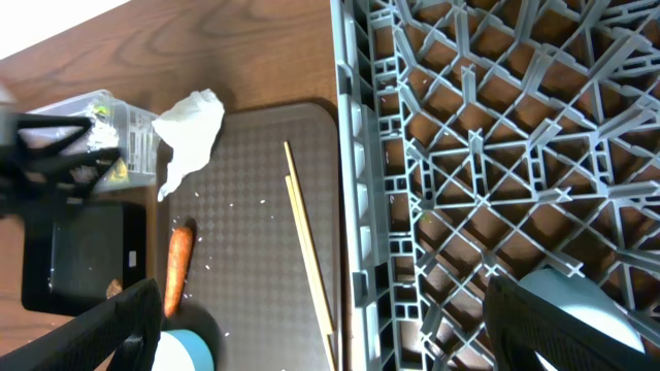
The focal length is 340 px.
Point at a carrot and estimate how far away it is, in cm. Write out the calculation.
Pixel: (182, 236)
Edge pixels: (169, 317), (184, 226)
Apparent size = √((184 − 169)² + (317 − 226)²) = 92 px
Real size ≈ 13.8 cm
Depth = focal length × real size / apparent size = 340 × 13.8 / 92 = 51.0 cm
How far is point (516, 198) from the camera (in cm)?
32.0
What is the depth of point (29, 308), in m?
0.598
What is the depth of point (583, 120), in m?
0.295
